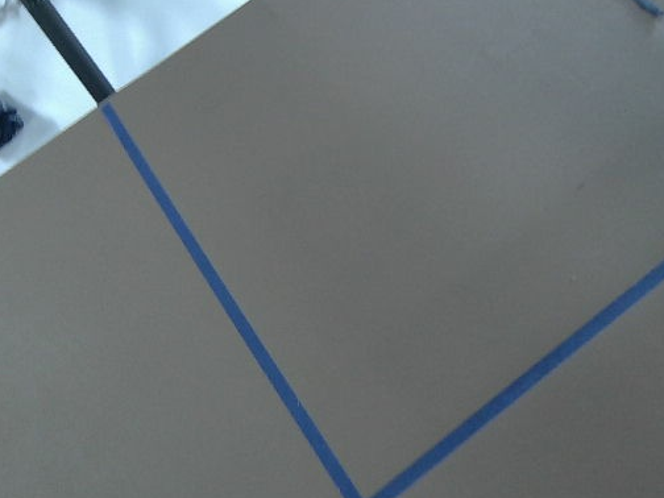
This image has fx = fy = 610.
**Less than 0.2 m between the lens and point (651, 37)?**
no

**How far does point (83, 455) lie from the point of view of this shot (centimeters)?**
40.4

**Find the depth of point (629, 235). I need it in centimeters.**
43.0

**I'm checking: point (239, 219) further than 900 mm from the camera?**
no

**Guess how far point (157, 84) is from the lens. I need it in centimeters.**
54.3

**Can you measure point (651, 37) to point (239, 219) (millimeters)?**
358

